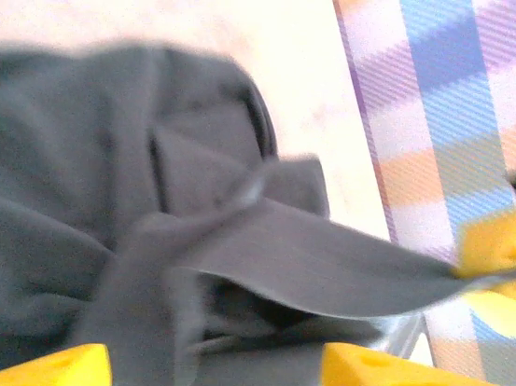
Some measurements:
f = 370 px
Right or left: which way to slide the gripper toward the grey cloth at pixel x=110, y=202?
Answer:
left
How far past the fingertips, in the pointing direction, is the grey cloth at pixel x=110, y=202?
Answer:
about 0.123 m
